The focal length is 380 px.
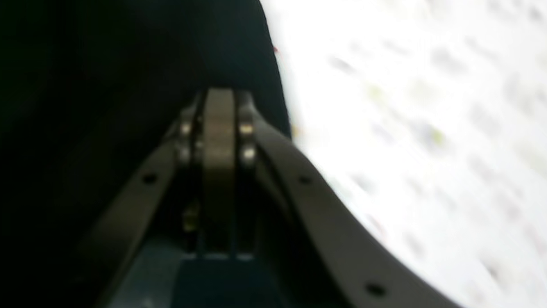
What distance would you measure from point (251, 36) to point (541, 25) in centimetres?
16.3

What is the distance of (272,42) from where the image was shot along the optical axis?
0.600 feet

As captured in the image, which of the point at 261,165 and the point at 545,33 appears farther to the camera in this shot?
the point at 545,33

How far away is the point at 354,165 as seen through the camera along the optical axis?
0.198 m

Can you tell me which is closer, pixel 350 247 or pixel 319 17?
pixel 350 247

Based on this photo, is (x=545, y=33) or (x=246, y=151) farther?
(x=545, y=33)

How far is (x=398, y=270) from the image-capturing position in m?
0.064

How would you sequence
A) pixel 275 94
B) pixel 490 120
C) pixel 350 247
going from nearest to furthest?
pixel 350 247, pixel 275 94, pixel 490 120

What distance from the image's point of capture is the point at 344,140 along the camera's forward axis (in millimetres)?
196

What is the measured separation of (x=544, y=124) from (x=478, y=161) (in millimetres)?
44

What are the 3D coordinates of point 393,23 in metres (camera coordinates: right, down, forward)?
(0.059, -0.065, 0.199)

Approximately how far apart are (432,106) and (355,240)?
0.158 metres

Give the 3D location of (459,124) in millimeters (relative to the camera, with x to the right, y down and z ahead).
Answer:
(96, -15, 212)

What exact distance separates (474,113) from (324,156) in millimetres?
85

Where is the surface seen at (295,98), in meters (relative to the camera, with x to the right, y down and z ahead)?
(0.010, -0.027, 0.188)

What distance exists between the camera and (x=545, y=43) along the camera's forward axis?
223 millimetres

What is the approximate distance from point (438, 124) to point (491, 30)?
57mm

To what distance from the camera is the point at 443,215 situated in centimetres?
21.2

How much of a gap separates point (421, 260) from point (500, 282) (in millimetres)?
50

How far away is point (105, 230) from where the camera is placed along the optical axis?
2.62 inches

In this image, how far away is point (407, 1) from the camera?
0.658 ft

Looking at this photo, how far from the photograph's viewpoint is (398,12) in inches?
7.85

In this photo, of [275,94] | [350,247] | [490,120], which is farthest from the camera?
[490,120]
